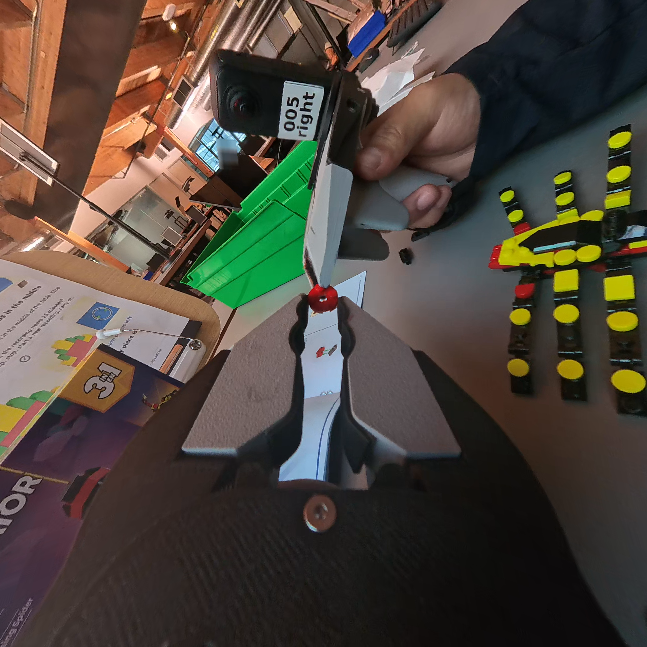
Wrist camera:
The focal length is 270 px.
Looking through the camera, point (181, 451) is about 6.4 centimeters away.
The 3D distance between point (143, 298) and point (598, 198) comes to 40.3 centimeters.
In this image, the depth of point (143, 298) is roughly 31.7 centimeters.
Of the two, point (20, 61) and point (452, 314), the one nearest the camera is point (452, 314).
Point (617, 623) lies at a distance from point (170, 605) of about 12.2 centimeters.
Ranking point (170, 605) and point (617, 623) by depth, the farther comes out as point (617, 623).
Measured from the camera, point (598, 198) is 15.5 centimeters away.
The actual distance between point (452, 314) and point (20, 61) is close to 587.7 centimeters.
